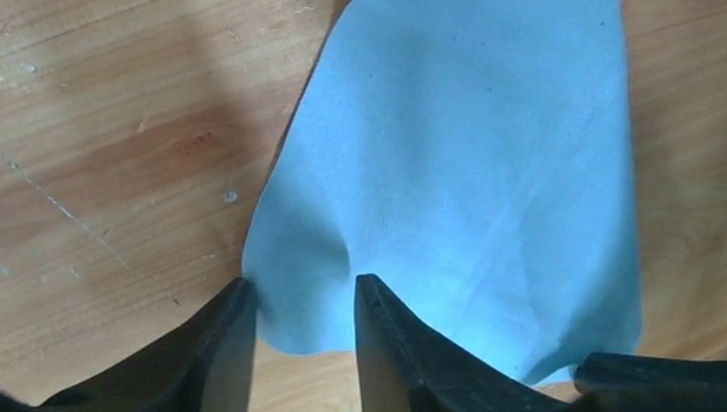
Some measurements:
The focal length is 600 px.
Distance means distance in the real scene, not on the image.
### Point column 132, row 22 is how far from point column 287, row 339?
Estimated: 9.0 centimetres.

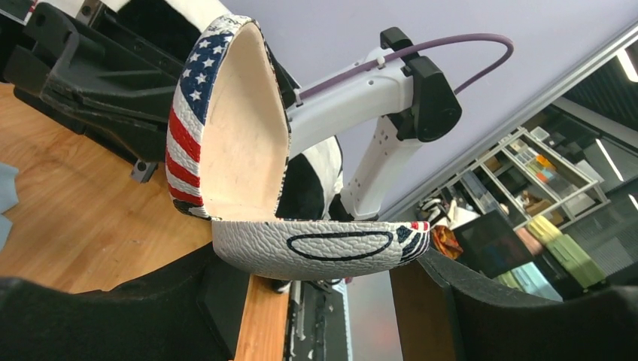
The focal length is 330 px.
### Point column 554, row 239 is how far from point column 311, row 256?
Estimated: 446.5 centimetres.

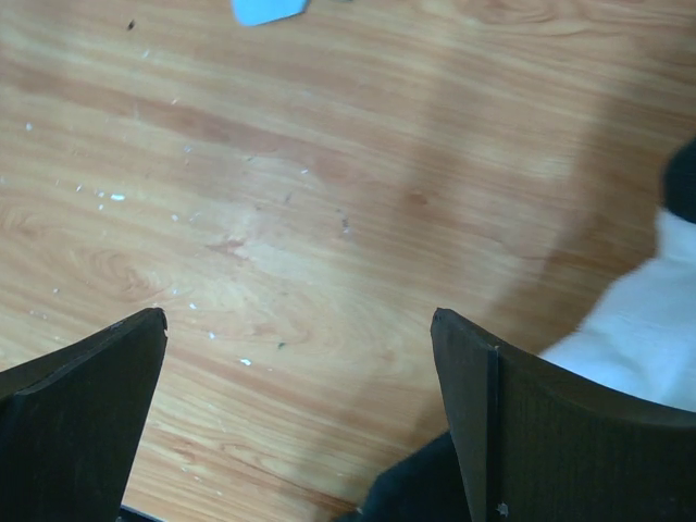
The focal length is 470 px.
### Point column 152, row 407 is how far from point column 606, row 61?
Estimated: 32.2 centimetres.

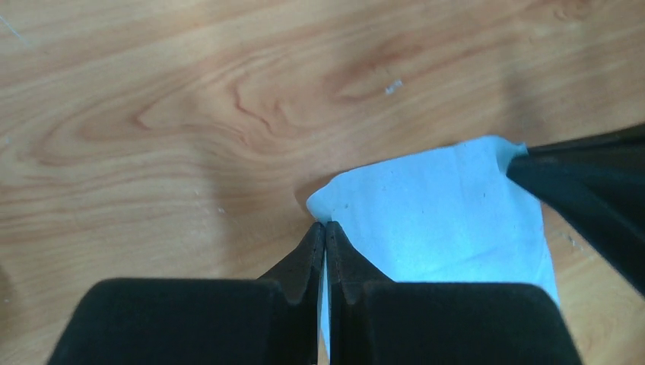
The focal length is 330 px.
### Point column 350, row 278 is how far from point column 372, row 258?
Estimated: 7.9 centimetres.

